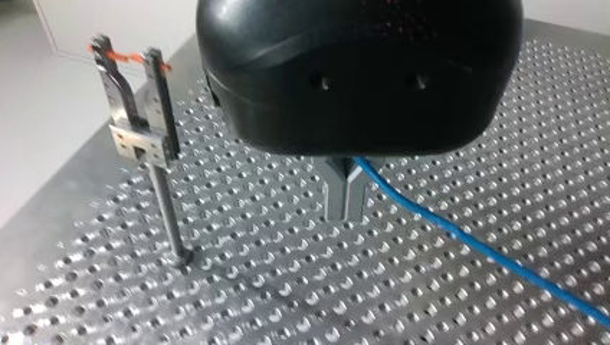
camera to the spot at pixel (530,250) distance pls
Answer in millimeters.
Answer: 347 millimeters.
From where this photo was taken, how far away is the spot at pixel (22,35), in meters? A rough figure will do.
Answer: 1.70 meters.
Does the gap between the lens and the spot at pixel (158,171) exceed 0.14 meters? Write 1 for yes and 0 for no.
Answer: 1
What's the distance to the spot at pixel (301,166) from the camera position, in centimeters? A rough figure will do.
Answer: 39 centimeters.
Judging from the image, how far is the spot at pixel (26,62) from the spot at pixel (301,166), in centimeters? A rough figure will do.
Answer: 162 centimeters.
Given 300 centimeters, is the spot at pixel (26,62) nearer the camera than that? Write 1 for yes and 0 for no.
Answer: 1
